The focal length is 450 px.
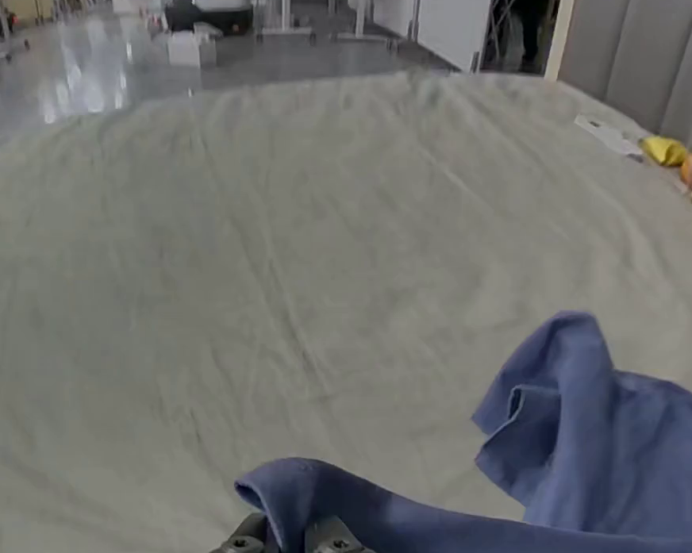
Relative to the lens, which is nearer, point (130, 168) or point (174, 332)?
point (174, 332)

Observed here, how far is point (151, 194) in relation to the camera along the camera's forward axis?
46.2cm

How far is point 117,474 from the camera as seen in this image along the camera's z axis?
8.79 inches

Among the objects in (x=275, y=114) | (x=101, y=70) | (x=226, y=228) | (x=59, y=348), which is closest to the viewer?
(x=59, y=348)

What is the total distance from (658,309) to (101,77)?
3.32 meters

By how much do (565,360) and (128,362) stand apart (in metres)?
0.30

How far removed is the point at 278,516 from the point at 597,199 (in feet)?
1.93

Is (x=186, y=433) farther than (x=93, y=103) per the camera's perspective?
No

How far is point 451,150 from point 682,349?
380 millimetres

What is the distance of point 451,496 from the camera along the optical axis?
0.780ft

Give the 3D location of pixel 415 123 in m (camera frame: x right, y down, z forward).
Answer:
(0.108, -0.232, 0.662)

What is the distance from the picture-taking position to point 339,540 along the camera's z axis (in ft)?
0.28

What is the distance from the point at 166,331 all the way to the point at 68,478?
13.0 cm

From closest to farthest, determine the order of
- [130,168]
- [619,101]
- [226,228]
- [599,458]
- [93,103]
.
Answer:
[599,458] → [226,228] → [130,168] → [619,101] → [93,103]

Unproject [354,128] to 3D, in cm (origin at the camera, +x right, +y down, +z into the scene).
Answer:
(1.5, -21.1, 62.8)

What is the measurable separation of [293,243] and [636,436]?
1.042ft

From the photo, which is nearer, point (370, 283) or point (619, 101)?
point (370, 283)

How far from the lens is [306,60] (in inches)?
109.84

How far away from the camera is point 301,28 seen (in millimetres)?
3430

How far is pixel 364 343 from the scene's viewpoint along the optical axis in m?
0.32

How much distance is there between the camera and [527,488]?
0.24m

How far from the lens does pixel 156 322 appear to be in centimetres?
31.8

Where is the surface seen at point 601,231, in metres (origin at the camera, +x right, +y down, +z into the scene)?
(0.300, -0.058, 0.483)
